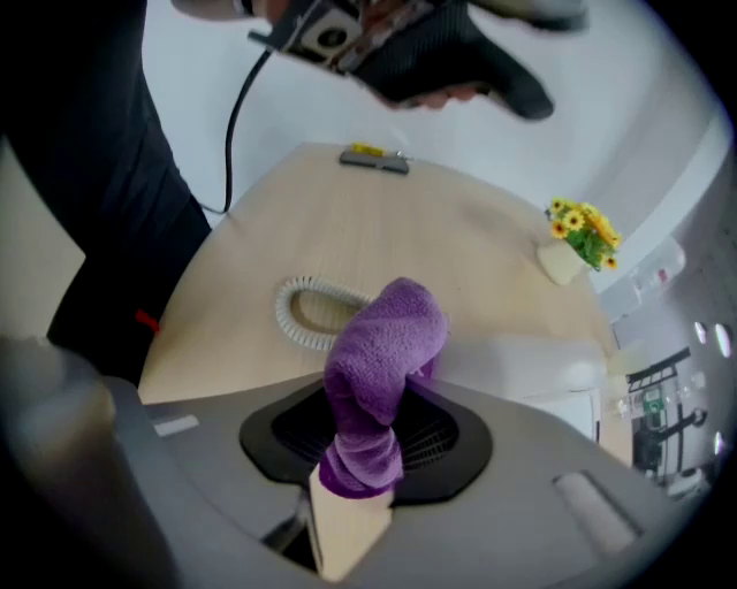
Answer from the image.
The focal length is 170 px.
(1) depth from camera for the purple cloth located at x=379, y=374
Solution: 7.6 centimeters.
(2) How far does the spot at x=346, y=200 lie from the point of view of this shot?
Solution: 28.6 centimeters.
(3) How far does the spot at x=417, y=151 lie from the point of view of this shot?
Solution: 46.2 centimeters.
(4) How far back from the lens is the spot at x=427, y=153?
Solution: 46.5 centimeters.
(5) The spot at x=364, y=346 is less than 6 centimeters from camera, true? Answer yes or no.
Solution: No.
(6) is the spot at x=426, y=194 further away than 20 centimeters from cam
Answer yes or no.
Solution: Yes.
